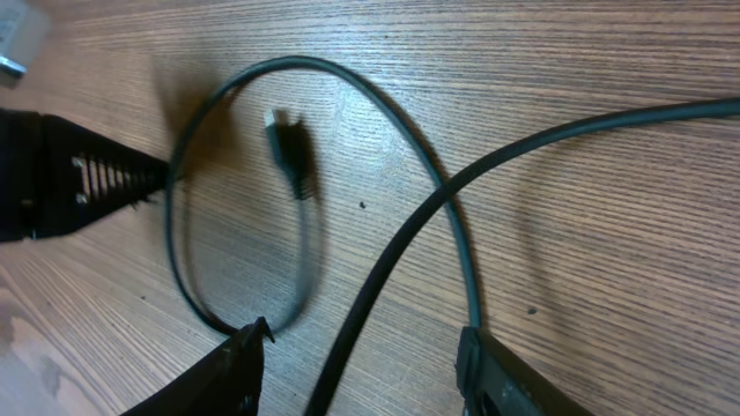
How far back from the lens is the point at (391, 146)? (Unit: cm) Tell me briefly.

Maybe 18.6 centimetres.

In this picture, how far from the camera is the point at (613, 186)? (Unit: cm) Tell me briefly.

I'd say 14.1 centimetres.

Quick one: the point at (260, 319) or the point at (318, 54), which is farther out from the camera? Tell me briefly.

It's the point at (260, 319).

How far are the point at (318, 54) and the point at (726, 98) from each other? (Unit: cm) Tell me briefly.

Just about 17.3 centimetres.

